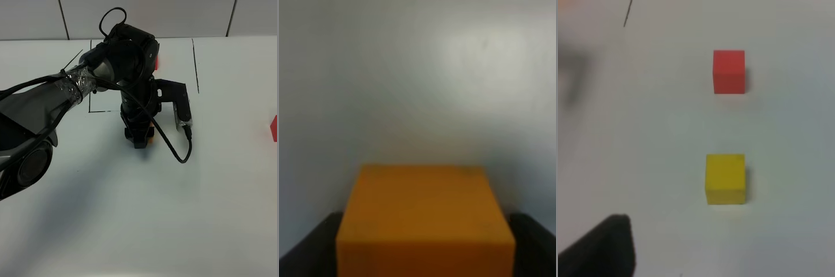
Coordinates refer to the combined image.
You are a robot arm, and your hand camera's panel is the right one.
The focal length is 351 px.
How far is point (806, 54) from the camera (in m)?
0.512
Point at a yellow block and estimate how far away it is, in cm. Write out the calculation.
Position in the image: (726, 178)
Edge pixels: (725, 154), (725, 204)
Size in the image = 204 − 154 = 50 px
Real size ≈ 5.3 cm
Distance from the camera = focal length × real size ÷ size in the image = 351 × 5.3 ÷ 50 = 37.2 cm
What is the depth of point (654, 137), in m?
0.422
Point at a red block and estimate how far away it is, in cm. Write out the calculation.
Position in the image: (729, 70)
Edge pixels: (729, 50), (729, 93)
Size in the image = 93 − 50 = 43 px
Real size ≈ 5.5 cm
Distance from the camera = focal length × real size ÷ size in the image = 351 × 5.5 ÷ 43 = 44.9 cm
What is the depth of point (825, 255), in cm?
34.5
